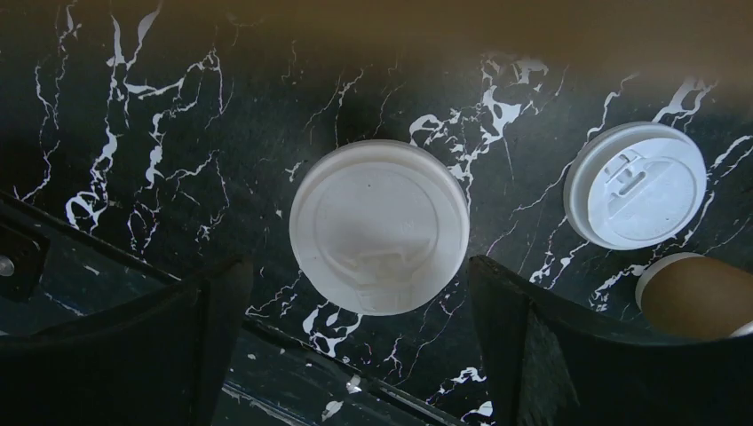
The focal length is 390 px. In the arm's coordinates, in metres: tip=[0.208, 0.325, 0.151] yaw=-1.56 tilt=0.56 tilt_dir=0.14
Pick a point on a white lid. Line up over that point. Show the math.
White lid: at (380, 226)
Going straight down, the gripper lands at: (365, 232)
Error right in the picture ~ 0.007 m
Error up in the picture ~ 0.002 m
Picture right, in the arm's axes = (cos(yaw), sin(yaw)) = (cos(-1.56), sin(-1.56)) = (0.011, -1.000)
Picture up, in the arm's axes = (-sin(yaw), cos(yaw)) = (1.000, 0.011)
Move = error right * picture right + error up * picture up = 0.007 * (0.011, -1.000) + 0.002 * (1.000, 0.011) = (0.002, -0.007) m
New position = tip + move = (0.208, 0.325) + (0.002, -0.007) = (0.210, 0.318) m
Distance to move = sqrt(0.002**2 + (-0.007)**2) = 0.007 m
Already lined up (within 0.02 m)? 0.007 < 0.02, so yes
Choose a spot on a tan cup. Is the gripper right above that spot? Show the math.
Tan cup: at (693, 292)
Going straight down, the gripper lands at: (365, 232)
Error right in the picture ~ 0.203 m
Error up in the picture ~ -0.059 m
Picture right, in the arm's axes = (cos(yaw), sin(yaw)) = (cos(-1.56), sin(-1.56)) = (0.011, -1.000)
Picture up, in the arm's axes = (-sin(yaw), cos(yaw)) = (1.000, 0.011)
Move = error right * picture right + error up * picture up = 0.203 * (0.011, -1.000) + (-0.059) * (1.000, 0.011) = (-0.057, -0.204) m
New position = tip + move = (0.208, 0.325) + (-0.057, -0.204) = (0.151, 0.121) m
Distance to move = sqrt((-0.057)**2 + (-0.204)**2) = 0.212 m
Lined up (within 0.02 m)? 0.212 >= 0.02, so no
